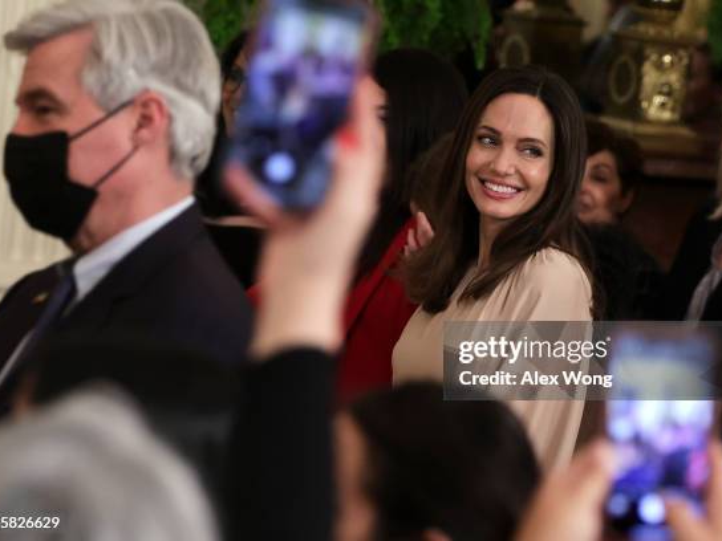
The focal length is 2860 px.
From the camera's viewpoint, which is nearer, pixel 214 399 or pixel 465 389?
pixel 214 399

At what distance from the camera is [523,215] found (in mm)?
6093

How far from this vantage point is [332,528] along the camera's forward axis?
88.6 inches

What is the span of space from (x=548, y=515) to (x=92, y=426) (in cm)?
50

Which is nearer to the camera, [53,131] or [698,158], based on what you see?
[53,131]

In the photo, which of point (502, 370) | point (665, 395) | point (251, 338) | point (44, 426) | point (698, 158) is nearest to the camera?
point (44, 426)

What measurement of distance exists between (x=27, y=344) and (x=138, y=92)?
0.38 m

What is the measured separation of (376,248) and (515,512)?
13.3 feet

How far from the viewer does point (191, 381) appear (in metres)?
2.32

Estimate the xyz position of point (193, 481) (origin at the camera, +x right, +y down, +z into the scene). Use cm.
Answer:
(-12, 15, 209)

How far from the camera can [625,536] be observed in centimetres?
270

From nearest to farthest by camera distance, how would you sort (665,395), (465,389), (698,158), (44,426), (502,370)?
(44,426) < (665,395) < (465,389) < (502,370) < (698,158)

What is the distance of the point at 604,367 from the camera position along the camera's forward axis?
5467 millimetres

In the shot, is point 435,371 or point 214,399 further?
point 435,371

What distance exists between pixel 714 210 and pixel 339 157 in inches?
269

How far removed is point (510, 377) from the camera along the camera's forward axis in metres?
5.58

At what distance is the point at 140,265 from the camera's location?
12.6 ft

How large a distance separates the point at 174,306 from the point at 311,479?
4.96 feet

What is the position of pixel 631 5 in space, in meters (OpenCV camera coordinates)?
(1.23, -1.21, 13.04)

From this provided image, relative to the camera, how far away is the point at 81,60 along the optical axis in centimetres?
404

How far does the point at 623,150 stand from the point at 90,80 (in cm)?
574

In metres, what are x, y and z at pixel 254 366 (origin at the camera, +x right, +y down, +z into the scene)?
(-0.08, 0.08, 2.27)

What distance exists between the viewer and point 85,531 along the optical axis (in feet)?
6.40
